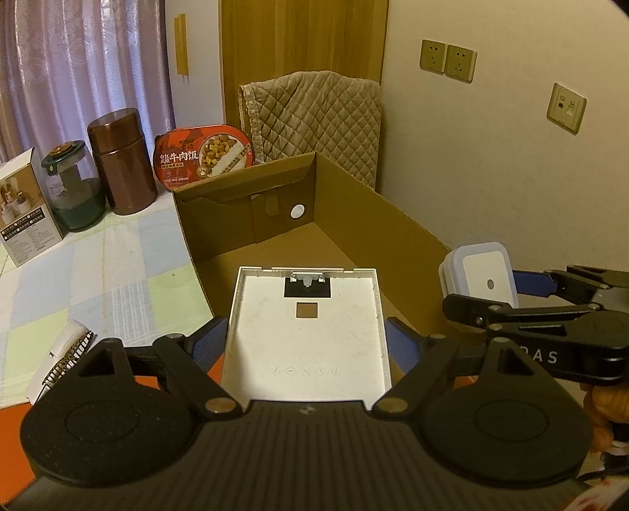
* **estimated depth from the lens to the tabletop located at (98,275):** 39.2 cm
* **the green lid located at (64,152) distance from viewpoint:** 38.5 cm
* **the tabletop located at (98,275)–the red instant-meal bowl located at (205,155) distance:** 30.5 cm
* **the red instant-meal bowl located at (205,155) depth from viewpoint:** 53.7 cm
